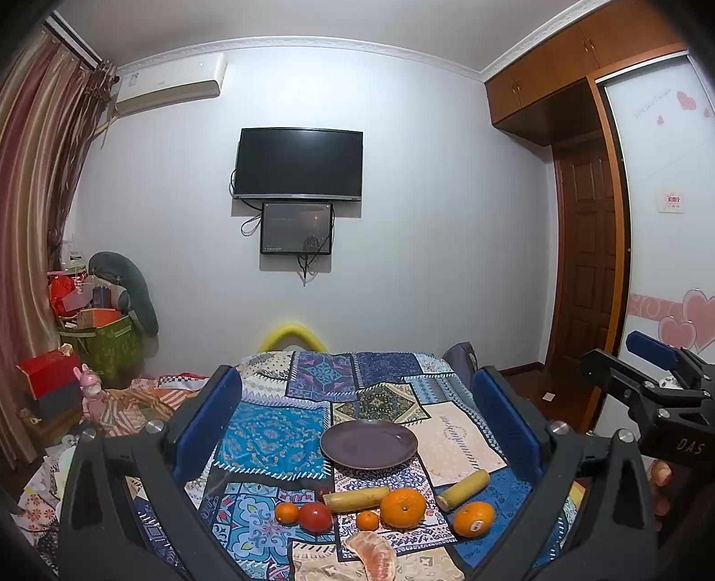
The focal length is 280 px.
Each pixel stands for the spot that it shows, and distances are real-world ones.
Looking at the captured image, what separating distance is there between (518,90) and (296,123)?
153.8 cm

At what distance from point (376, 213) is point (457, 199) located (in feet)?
1.89

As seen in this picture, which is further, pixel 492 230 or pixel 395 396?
pixel 492 230

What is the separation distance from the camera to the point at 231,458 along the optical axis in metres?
0.40

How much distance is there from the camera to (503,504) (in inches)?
12.13

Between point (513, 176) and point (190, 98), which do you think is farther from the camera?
point (513, 176)

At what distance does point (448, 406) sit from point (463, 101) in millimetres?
2042

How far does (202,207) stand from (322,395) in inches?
50.85

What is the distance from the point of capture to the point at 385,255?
164.2 cm

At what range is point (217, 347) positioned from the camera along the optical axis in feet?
4.90

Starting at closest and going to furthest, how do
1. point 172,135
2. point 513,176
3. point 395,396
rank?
point 395,396, point 172,135, point 513,176

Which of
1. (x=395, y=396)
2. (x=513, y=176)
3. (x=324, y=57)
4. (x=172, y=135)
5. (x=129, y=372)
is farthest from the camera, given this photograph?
(x=513, y=176)

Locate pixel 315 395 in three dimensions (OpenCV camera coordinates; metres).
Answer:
(-0.116, 0.287, 0.716)

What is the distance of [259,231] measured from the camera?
1476 millimetres

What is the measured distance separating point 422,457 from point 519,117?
2123 mm

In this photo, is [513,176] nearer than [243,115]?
No

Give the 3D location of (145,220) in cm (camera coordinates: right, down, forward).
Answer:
(-130.8, -42.5, 129.9)

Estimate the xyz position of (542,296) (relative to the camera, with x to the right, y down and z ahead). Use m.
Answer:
(1.568, 0.055, 1.979)

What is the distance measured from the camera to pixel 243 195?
4.472 feet

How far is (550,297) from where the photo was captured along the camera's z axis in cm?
195.4

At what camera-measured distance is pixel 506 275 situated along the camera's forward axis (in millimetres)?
1855

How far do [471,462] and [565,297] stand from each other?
2.02 metres

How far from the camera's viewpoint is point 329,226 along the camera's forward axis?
1482 mm
